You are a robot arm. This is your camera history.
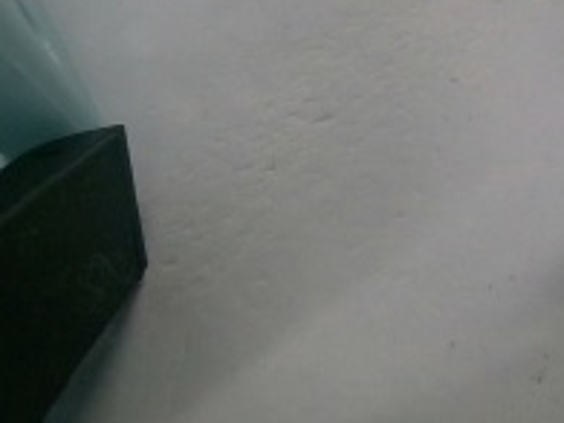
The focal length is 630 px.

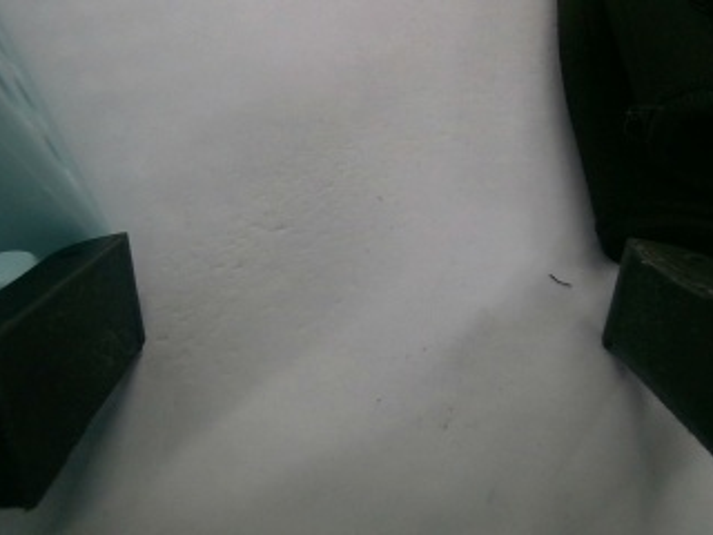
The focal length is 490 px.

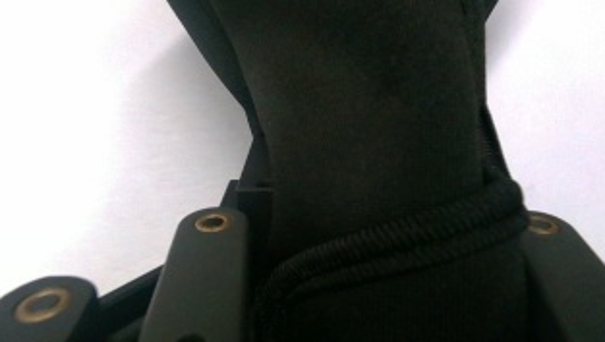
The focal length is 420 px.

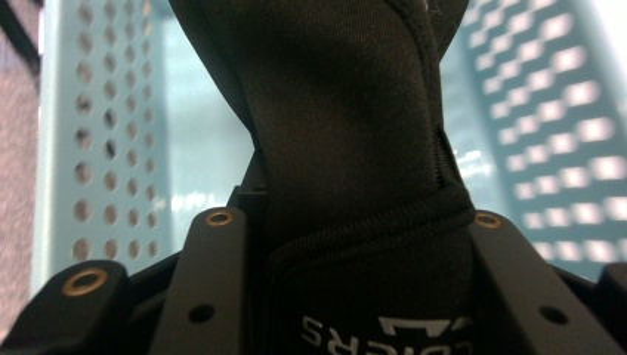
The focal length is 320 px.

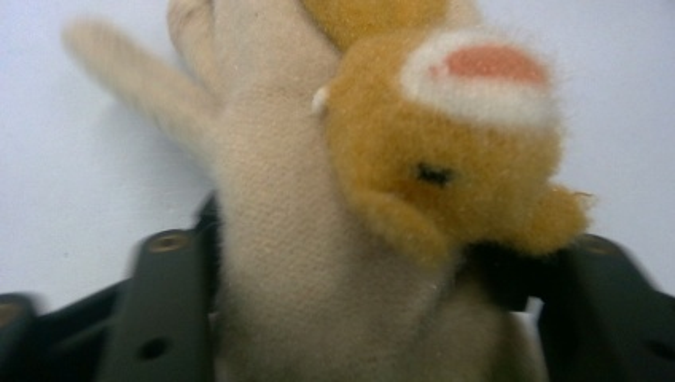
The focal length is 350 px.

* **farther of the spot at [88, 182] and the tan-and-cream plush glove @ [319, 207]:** The spot at [88, 182].
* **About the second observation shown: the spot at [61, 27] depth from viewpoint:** 12.6 centimetres.
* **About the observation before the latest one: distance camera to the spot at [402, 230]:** 6.4 centimetres.
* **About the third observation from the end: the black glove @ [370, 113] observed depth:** 6.8 centimetres.
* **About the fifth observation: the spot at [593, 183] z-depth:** 11.4 centimetres.
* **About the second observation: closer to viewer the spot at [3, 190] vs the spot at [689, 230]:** The spot at [3, 190].
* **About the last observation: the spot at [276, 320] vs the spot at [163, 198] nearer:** The spot at [276, 320].
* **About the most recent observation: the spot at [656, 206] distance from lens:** 11.3 centimetres.
